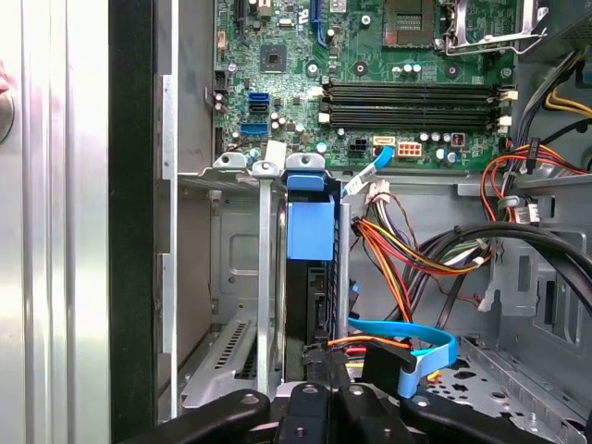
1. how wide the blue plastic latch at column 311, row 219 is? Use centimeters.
2.1 centimeters
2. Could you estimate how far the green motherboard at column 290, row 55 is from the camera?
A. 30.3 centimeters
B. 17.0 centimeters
A
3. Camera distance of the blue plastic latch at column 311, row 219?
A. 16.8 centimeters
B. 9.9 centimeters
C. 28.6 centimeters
A
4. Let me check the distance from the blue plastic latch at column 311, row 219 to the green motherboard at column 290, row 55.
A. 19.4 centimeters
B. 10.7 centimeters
A
